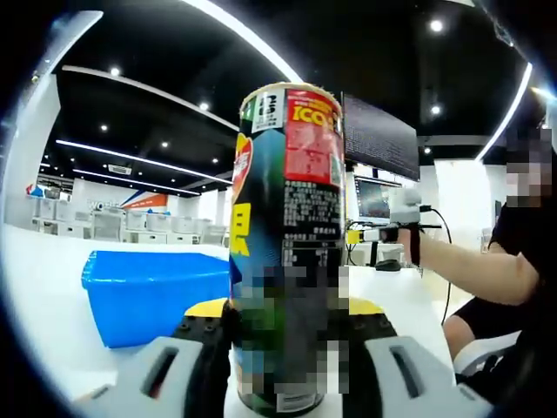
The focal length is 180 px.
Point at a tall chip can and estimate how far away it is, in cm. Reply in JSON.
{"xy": [287, 222], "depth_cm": 7.4}
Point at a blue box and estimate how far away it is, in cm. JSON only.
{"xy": [142, 292], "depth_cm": 11.4}
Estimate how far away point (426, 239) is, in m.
0.266
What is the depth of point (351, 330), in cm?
6.4
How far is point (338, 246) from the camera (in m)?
0.081
